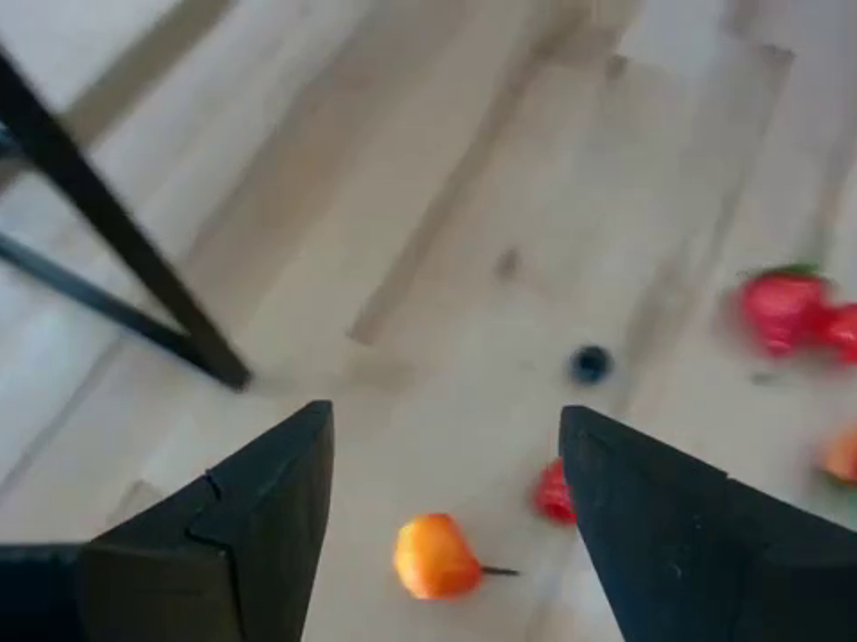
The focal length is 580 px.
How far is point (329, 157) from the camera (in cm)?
30.2
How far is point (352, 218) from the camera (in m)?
0.28
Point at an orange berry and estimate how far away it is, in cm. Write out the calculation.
Pixel: (436, 555)
Endpoints: (400, 529), (471, 590)
Apparent span = √((471 - 400)² + (590 - 529)²) = 94 px
True span ≈ 3.2 cm
Depth = focal length × true span / apparent span = 580 × 3.2 / 94 = 19.7 cm
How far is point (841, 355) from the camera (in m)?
0.24
